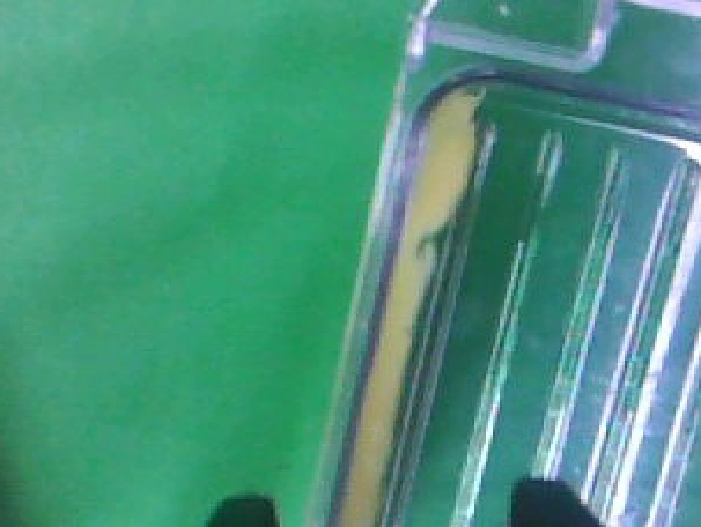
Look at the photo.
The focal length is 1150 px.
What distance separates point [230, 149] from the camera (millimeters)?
177

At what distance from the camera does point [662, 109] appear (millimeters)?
178

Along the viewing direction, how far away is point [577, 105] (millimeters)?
177

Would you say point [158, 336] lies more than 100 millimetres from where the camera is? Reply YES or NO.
YES.

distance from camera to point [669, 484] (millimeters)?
191

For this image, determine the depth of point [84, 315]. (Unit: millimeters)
182

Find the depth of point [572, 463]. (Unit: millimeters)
190

